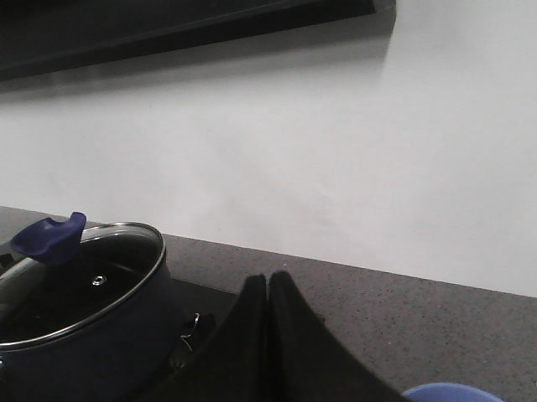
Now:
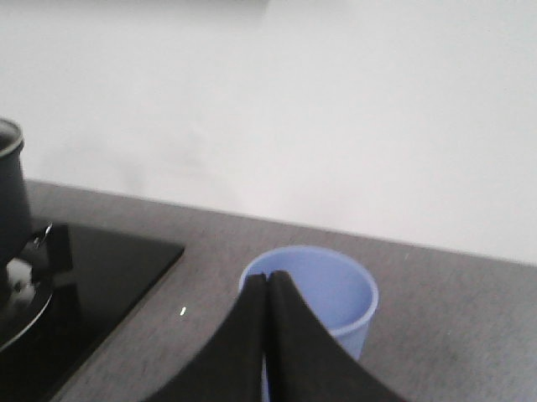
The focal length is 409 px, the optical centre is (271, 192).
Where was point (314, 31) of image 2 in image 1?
[445, 74]
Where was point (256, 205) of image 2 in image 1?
[397, 261]
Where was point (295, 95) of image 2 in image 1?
[430, 146]
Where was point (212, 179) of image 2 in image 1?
[346, 236]
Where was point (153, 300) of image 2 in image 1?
hidden
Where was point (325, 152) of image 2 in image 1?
[474, 204]
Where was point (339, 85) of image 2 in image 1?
[484, 130]
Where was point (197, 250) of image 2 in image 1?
[338, 321]
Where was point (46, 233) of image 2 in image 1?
[196, 322]
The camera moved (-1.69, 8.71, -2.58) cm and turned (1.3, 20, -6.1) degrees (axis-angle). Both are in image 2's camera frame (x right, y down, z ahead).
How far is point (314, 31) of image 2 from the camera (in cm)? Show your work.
Match in image 1: (445, 74)
Lens distortion: small
With the camera's turn undone = (445, 74) rotated by (-1.3, -20, 6.1) degrees = (302, 104)
Parallax in y = 104 − 31 = 73 px
Pixels from centre = 104 − 192 = -88 px
Depth = (focal length × move down − pixels from centre × move ahead) / parallax = (409 × 8.71 − (-88) × (-2.58)) / 73 = (3562.39 − 227.04) / 73 = 3335.35 / 73 = 45.7 cm
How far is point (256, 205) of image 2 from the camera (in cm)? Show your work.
Match in image 1: (397, 261)
Lens distortion: small
With the camera's turn undone = (397, 261) rotated by (-1.3, -20, 6.1) degrees = (243, 273)
Parallax in y = 273 − 205 = 68 px
Pixels from centre = 273 − 192 = 81 px
Depth = (focal length × move down − pixels from centre × move ahead) / parallax = (409 × 8.71 − 81 × (-2.58)) / 68 = (3562.39 − (-208.98)) / 68 = 3771.37 / 68 = 55.5 cm
